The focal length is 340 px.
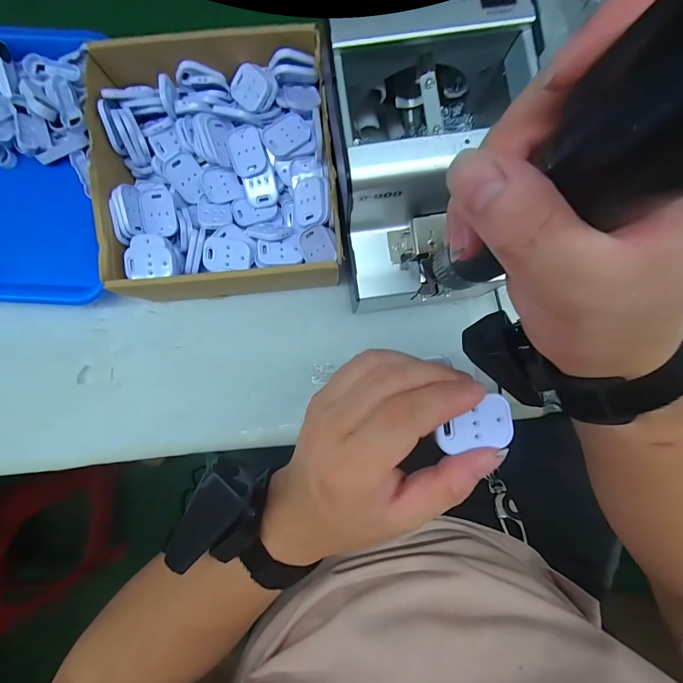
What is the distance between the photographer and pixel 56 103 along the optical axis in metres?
0.31

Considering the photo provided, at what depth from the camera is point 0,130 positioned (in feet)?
1.01

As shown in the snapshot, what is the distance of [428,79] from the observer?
0.21 metres

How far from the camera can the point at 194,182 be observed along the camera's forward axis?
31.1 centimetres

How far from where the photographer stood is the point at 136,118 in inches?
11.39

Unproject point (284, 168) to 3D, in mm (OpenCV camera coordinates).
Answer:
(-51, -154, 305)

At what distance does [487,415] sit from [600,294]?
0.09 meters

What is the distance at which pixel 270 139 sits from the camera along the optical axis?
0.29 meters

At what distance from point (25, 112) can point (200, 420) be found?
0.32 metres

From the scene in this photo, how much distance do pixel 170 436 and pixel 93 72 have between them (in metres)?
0.31

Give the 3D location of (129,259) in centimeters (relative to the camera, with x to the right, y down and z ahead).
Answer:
(-17.4, -6.7, 28.2)

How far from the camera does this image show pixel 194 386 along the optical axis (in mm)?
329

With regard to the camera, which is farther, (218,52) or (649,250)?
(218,52)

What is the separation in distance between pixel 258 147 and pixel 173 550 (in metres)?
0.31

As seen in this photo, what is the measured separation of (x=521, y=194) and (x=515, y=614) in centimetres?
27.6

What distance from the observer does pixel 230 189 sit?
0.31m

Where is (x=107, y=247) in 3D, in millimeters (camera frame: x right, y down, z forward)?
(-184, -74, 270)

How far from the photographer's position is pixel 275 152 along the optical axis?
0.29 meters

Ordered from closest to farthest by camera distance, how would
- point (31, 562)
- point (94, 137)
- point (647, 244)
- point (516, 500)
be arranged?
1. point (647, 244)
2. point (94, 137)
3. point (516, 500)
4. point (31, 562)

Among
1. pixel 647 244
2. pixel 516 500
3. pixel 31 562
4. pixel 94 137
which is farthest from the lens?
pixel 31 562

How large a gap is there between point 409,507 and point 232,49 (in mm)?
366

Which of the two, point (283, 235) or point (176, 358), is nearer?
point (283, 235)
